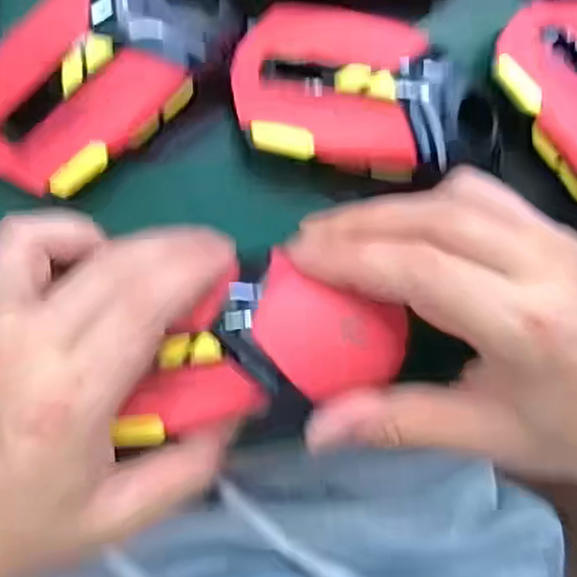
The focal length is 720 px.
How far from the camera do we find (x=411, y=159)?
0.29 metres

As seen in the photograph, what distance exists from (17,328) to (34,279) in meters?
0.02

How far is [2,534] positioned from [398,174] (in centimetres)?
19.6

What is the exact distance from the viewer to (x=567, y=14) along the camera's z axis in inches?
12.35

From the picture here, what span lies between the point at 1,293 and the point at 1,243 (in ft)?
0.06

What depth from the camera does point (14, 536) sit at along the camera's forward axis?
0.814 feet

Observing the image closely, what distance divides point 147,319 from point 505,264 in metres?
0.12

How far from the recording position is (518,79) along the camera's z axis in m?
0.30

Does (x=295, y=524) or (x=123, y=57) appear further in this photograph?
(x=295, y=524)

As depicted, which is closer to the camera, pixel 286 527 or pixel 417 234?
pixel 417 234

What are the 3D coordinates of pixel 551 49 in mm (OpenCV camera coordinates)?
(113, -102, 306)

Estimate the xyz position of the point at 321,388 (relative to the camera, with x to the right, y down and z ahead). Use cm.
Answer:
(1.1, 3.5, 25.7)

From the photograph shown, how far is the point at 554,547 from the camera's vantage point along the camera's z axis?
0.44 metres

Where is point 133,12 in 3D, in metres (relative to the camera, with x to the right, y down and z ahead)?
(-0.058, -0.103, 0.263)

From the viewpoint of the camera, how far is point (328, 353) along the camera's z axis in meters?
0.25

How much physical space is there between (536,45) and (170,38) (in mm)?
157

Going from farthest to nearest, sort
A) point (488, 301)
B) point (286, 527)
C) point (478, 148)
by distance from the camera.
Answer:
point (286, 527) > point (478, 148) > point (488, 301)

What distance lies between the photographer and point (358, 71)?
0.28 meters

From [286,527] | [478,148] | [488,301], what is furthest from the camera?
[286,527]

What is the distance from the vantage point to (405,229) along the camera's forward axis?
0.835ft

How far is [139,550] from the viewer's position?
0.41 metres

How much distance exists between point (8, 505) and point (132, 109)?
146mm

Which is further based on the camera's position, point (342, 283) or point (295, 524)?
point (295, 524)
